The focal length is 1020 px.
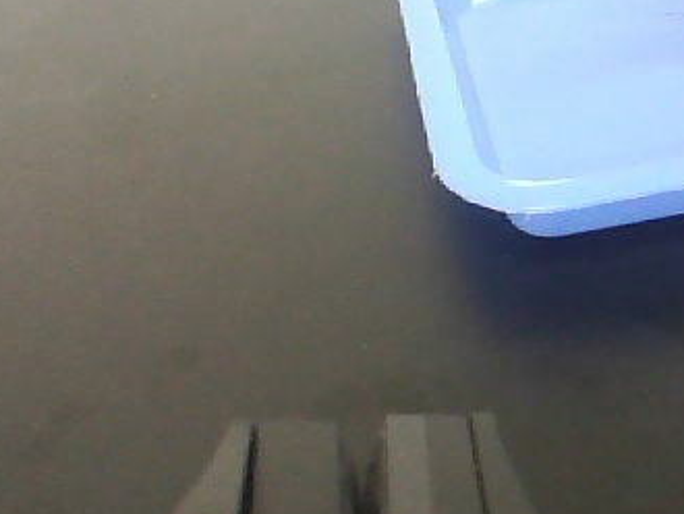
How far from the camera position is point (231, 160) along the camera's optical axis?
40.2 cm

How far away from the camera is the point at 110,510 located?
278mm

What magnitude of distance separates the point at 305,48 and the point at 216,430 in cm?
22.3

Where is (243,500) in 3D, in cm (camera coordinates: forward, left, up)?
(9.7, 0.9, -2.3)

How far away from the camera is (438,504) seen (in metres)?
0.094

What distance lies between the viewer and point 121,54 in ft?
1.627

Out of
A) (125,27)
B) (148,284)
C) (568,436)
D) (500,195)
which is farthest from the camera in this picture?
(125,27)

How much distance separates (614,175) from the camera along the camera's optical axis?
0.298m

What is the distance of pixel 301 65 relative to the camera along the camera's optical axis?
1.478ft

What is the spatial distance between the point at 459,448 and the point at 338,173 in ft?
0.923

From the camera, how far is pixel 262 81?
1.463 ft

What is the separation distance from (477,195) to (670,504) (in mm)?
105

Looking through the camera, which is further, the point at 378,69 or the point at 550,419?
the point at 378,69

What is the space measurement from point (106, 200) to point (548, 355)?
0.628 ft

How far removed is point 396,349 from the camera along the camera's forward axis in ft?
0.993

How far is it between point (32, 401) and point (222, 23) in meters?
0.245

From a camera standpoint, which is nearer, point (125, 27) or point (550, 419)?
point (550, 419)

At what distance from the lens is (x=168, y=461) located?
28.7 cm

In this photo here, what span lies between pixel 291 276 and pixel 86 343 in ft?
0.227

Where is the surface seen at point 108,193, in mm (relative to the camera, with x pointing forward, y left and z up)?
(401, 91, 25)

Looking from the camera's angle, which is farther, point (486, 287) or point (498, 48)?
point (498, 48)

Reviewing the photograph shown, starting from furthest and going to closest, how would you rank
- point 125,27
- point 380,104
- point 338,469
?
point 125,27 → point 380,104 → point 338,469

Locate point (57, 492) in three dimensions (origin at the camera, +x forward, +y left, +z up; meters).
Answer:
(0.286, 0.078, -0.065)
